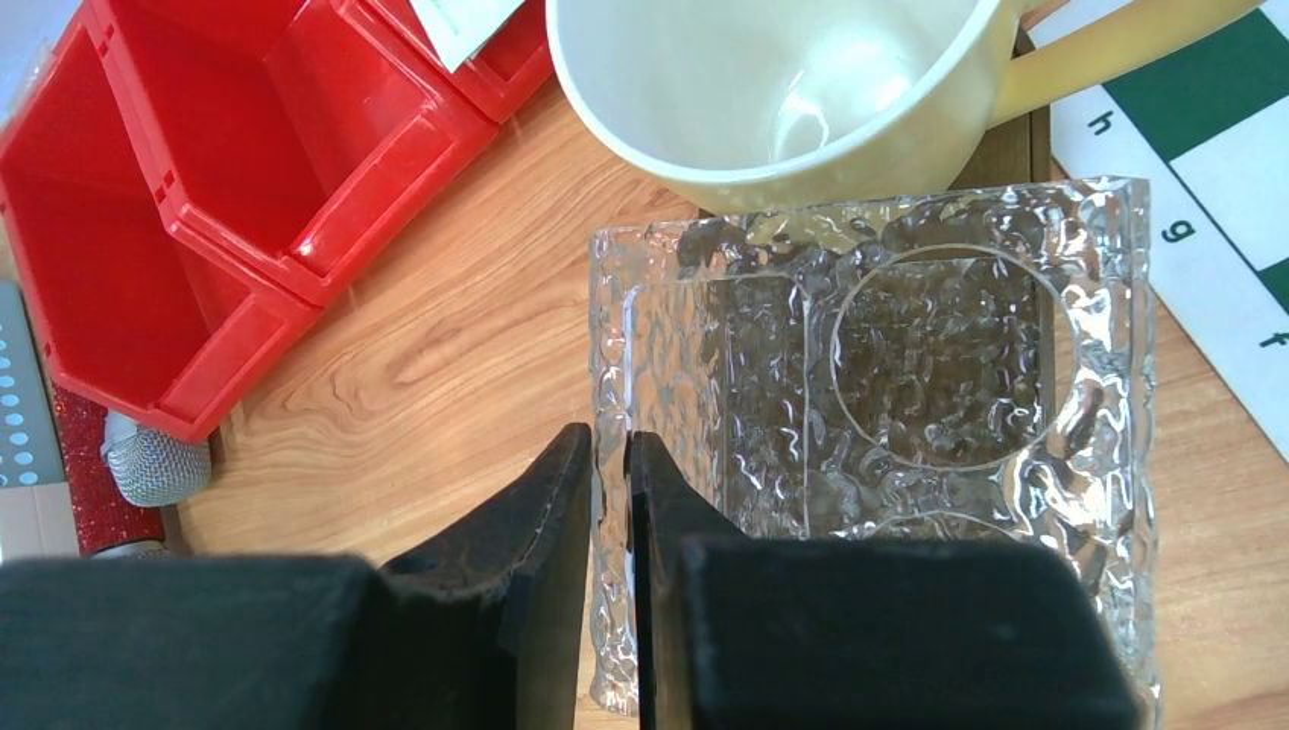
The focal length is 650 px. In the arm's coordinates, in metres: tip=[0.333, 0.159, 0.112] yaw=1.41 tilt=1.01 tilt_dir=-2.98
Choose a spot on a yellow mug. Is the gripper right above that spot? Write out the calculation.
Yellow mug: pixel (775, 102)
Spot straight below the gripper: (747, 423)
Error right in the picture ≈ 0.024 m
Error up in the picture ≈ 0.097 m
Picture right, in the arm's axes = (cos(yaw), sin(yaw)) = (cos(1.41), sin(1.41)) = (0.160, 0.987)
Picture up, in the arm's axes = (-sin(yaw), cos(yaw)) = (-0.987, 0.160)
Move = error right · picture right + error up · picture up = 0.024 · (0.160, 0.987) + 0.097 · (-0.987, 0.160) = (-0.092, 0.039) m
Target = tip + move = (0.333, 0.159) + (-0.092, 0.039) = (0.241, 0.198) m
Distance to move = √((-0.092)² + 0.039²) = 0.100 m
Lined up (within 0.02 m)? 0.100 ≥ 0.02, so no
